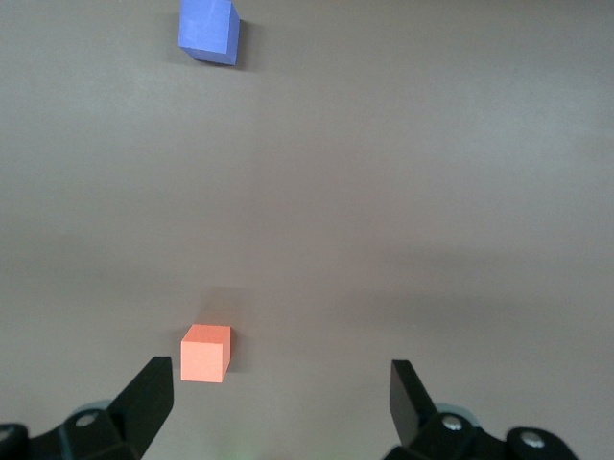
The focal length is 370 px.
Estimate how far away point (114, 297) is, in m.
0.577
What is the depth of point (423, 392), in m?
0.120
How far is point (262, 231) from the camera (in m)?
0.558
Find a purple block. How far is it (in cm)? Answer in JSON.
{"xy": [208, 32], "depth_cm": 44.8}
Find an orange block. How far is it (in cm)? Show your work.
Location: (206, 354)
Opposite edges: (204, 382), (206, 324)
Span in pixels = sqrt((206 - 204)^2 + (382 - 324)^2) = 58 px
True span: about 8.5 cm
Distance from the camera = focal length * true span / span in pixels = 370 * 8.5 / 58 = 54.2 cm
